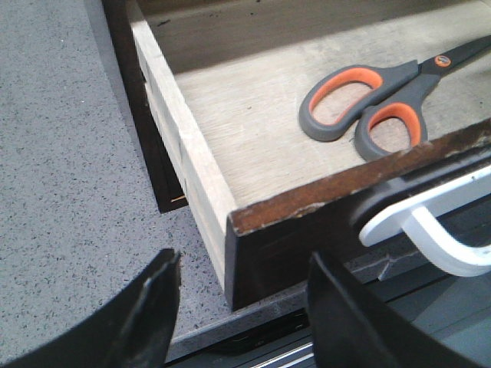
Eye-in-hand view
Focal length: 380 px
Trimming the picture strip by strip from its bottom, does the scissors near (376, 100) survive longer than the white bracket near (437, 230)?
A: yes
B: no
A
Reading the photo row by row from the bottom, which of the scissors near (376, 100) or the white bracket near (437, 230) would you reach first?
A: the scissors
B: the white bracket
B
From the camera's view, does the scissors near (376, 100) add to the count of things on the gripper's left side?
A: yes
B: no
B
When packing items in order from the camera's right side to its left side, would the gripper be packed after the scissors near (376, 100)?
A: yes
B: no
A
